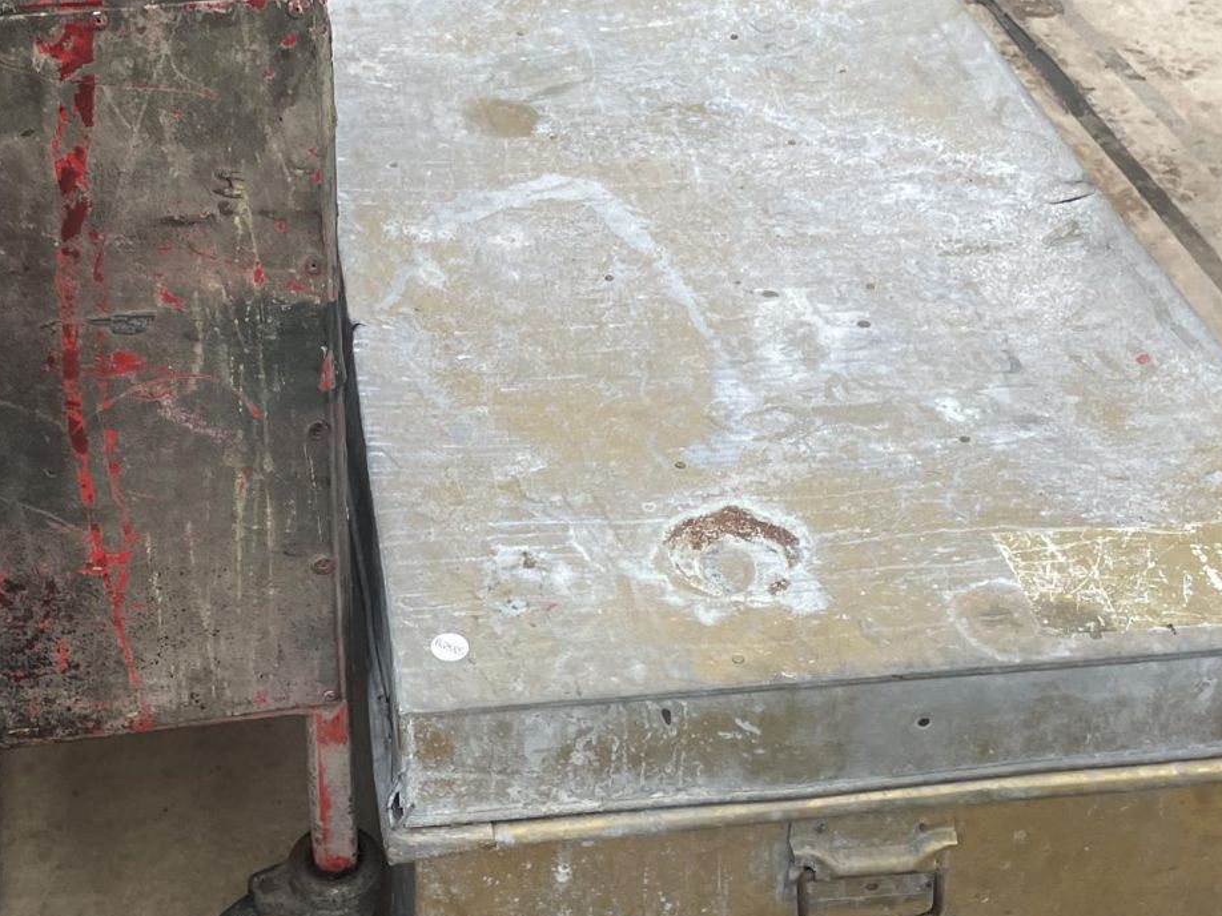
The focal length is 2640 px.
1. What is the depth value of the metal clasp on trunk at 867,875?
1.52 metres.
